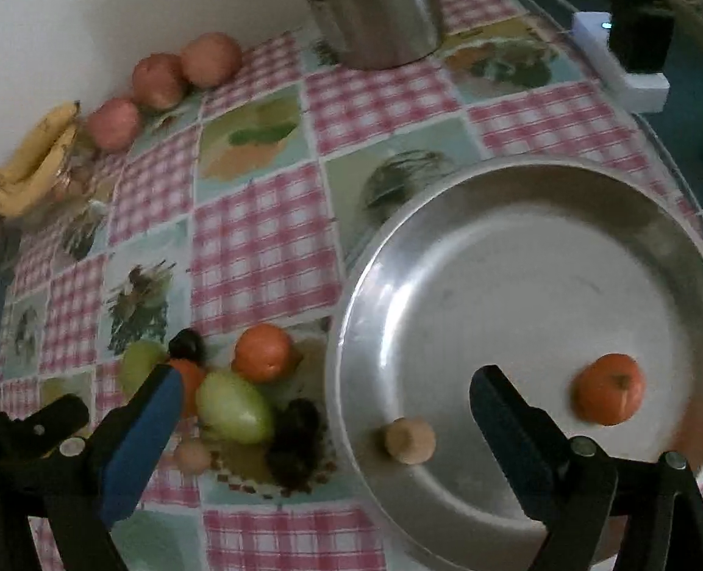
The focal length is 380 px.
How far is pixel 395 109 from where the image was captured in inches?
11.03

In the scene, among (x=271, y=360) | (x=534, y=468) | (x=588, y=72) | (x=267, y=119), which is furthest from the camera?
(x=267, y=119)

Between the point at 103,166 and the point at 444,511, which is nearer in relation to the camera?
the point at 444,511

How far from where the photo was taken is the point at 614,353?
0.155 m

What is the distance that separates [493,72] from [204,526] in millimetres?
415

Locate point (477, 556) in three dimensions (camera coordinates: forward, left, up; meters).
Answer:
(0.138, -0.063, -0.131)

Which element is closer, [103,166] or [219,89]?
[219,89]

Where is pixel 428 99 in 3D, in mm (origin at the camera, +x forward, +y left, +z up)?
(274, -65, 150)

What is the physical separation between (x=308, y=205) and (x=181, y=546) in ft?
0.894

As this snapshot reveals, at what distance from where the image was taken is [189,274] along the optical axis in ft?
0.931

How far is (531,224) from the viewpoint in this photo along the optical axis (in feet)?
0.692

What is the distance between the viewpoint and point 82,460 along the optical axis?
6.1 cm

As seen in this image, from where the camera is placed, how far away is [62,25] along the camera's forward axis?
0.932 ft

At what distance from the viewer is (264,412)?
0.204 m

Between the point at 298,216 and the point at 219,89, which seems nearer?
the point at 298,216

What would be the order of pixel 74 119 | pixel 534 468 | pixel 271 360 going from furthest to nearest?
1. pixel 74 119
2. pixel 271 360
3. pixel 534 468

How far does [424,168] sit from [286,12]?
0.309 meters

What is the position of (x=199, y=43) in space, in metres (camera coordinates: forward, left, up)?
(0.340, 0.172, 0.279)

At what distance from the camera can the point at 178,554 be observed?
0.643 ft

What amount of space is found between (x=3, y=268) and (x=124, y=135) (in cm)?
35.5

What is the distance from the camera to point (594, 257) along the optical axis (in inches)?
7.59

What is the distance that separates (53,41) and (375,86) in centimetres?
44.1

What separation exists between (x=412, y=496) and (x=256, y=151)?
29.0cm
